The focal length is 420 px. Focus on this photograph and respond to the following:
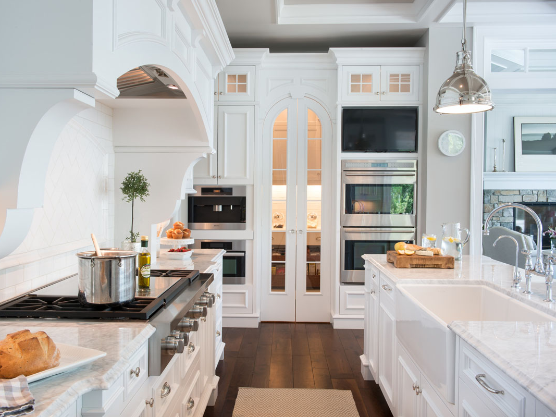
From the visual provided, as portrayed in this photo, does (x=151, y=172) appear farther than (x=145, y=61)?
Yes

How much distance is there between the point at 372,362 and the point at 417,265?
2.69 feet

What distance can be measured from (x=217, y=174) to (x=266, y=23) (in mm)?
1538

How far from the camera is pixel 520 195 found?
5.80 metres

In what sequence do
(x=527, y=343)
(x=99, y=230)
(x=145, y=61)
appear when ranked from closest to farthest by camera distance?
(x=527, y=343), (x=145, y=61), (x=99, y=230)

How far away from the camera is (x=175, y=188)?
2.73 meters

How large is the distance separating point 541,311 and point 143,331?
4.95 feet

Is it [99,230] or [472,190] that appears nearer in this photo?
[99,230]

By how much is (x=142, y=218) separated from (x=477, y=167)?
314 centimetres

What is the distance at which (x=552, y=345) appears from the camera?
1258mm

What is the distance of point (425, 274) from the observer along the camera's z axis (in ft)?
8.10

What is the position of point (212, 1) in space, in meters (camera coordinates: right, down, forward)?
(-0.36, -1.14, 2.30)

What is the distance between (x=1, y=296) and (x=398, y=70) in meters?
3.91

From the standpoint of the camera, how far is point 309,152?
4.42 metres

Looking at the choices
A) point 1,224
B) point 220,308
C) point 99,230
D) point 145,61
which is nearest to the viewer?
point 1,224

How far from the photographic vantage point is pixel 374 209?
4.28 meters

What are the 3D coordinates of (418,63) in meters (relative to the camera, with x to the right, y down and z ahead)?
(1.40, -1.44, 4.25)

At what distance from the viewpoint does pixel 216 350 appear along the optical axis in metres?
3.18

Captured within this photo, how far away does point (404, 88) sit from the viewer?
4273 millimetres

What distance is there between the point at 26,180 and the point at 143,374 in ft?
2.27

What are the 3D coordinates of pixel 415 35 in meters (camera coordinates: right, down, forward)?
(1.39, -1.76, 4.32)

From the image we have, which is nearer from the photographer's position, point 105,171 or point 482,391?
point 482,391

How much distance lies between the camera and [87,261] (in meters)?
1.43
